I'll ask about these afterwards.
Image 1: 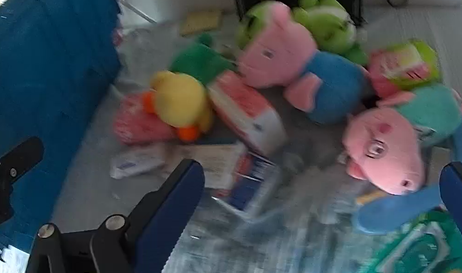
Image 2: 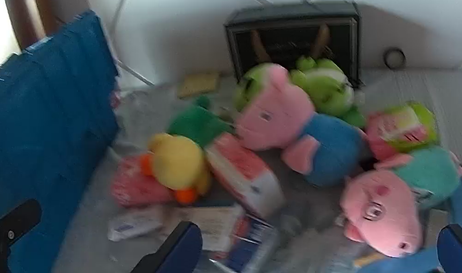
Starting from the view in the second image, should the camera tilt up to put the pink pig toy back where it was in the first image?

no

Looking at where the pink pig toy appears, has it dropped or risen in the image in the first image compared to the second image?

risen

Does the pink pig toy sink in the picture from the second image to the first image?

no

